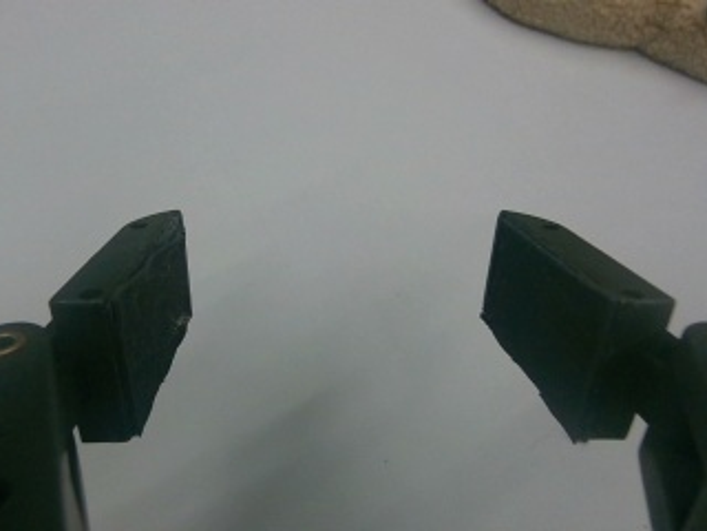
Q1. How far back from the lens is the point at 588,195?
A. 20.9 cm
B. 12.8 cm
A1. A. 20.9 cm

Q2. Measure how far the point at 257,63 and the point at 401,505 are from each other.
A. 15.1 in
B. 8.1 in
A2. B. 8.1 in

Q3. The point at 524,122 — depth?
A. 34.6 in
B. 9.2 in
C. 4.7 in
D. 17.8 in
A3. B. 9.2 in

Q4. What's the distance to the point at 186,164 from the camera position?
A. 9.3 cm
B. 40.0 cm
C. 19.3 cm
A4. C. 19.3 cm

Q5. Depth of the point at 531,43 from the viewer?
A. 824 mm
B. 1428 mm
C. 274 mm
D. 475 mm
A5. C. 274 mm

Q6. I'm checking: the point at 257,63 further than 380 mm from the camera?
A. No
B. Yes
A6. A. No

